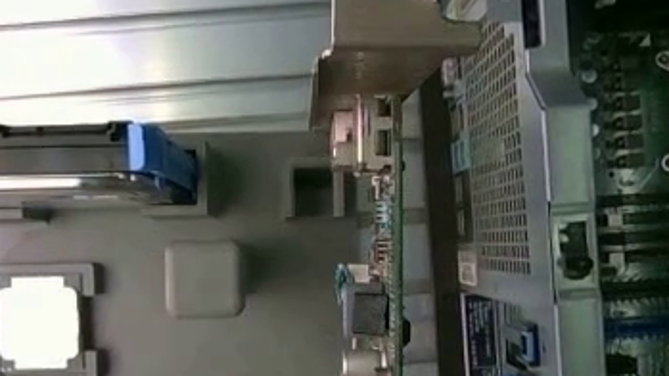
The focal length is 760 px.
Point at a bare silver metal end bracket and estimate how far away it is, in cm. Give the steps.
Pixel: (392, 37)
Edge pixels: (332, 40), (478, 40)
Size in pixels = 478 - 332 = 146 px
Actual size: about 2.4 cm
Distance from the camera = focal length * actual size / size in pixels = 760 * 2.4 / 146 = 12.5 cm
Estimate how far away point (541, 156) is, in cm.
26.2
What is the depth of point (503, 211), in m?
0.32
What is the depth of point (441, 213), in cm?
41.1
